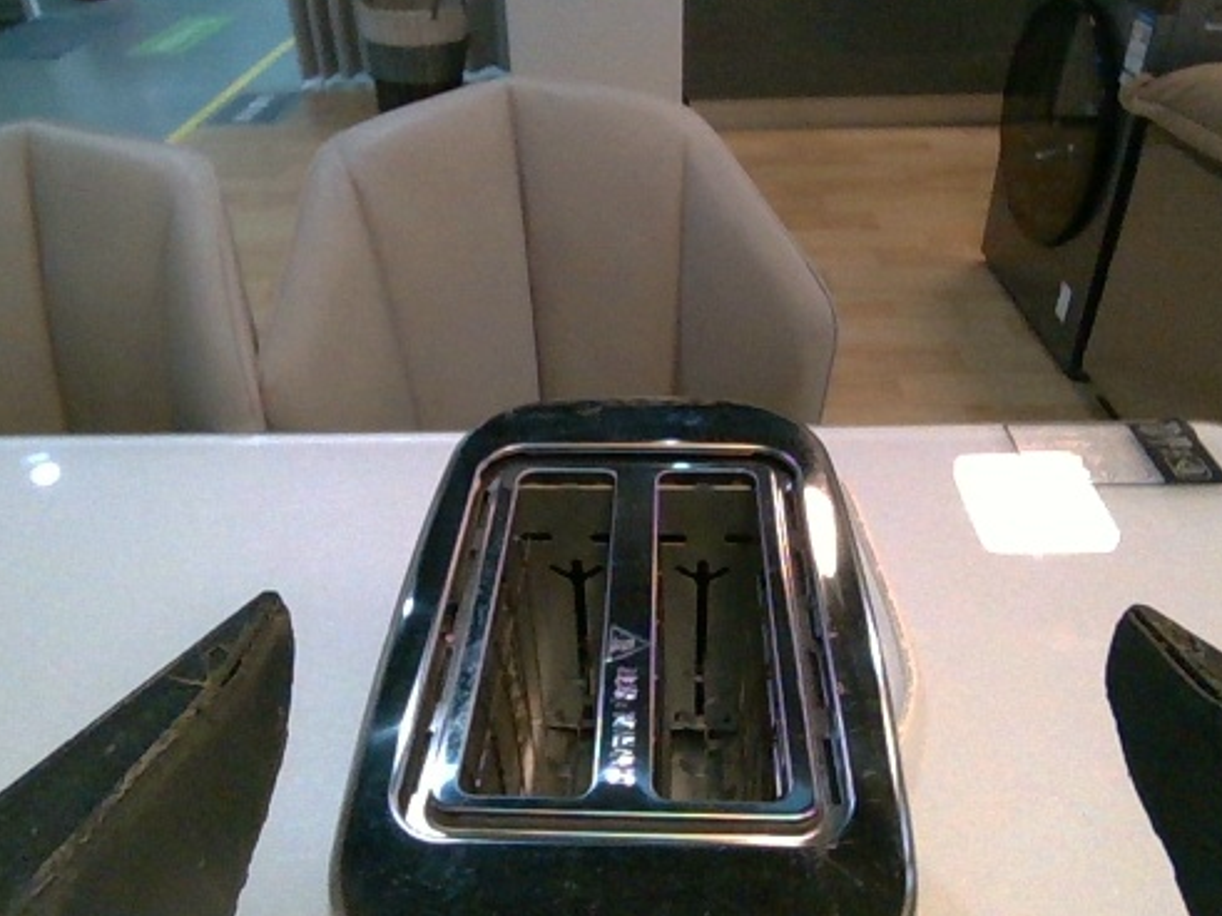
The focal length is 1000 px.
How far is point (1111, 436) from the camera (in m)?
0.709
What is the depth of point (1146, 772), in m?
0.094
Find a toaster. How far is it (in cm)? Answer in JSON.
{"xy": [625, 852], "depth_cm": 24.1}
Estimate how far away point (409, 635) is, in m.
0.310
